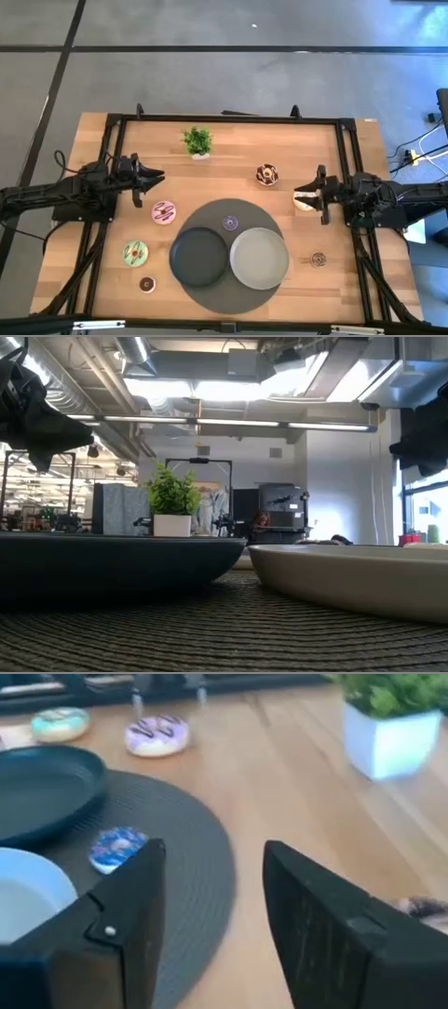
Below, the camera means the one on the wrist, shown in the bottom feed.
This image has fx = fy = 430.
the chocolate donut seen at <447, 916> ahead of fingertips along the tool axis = 110 millimetres.
